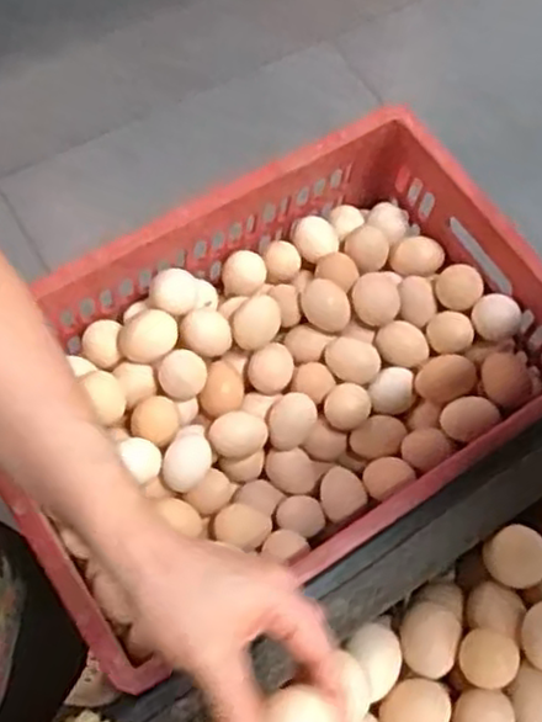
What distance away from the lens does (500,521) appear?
1.978 ft

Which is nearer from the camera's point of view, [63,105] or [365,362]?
[365,362]

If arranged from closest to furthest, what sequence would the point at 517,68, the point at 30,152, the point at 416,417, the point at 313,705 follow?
the point at 313,705 → the point at 416,417 → the point at 30,152 → the point at 517,68

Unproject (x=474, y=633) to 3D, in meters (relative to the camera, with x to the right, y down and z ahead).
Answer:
(0.142, 0.190, 0.589)

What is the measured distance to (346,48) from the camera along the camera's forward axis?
6.786ft

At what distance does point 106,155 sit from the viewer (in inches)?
69.00

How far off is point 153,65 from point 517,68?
852 mm

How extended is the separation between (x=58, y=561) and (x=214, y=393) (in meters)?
0.22

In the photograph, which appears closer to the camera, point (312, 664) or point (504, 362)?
point (312, 664)

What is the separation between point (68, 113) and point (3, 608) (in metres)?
1.38

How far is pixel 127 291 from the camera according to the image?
738mm

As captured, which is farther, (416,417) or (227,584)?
(416,417)

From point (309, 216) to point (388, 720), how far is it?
1.507ft

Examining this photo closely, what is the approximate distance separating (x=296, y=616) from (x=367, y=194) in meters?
0.52

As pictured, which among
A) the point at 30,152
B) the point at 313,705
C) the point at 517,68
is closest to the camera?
the point at 313,705

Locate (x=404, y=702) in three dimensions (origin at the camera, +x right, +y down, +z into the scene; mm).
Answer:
(92, 236, 583)

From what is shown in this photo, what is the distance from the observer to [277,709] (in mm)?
417

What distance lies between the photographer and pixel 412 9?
2112 millimetres

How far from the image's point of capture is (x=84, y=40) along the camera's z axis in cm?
194.3

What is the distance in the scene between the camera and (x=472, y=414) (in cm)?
74.0

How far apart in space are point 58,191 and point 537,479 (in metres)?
1.30

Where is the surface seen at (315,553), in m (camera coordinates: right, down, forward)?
(0.032, 0.138, 0.609)

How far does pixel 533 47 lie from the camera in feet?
6.68
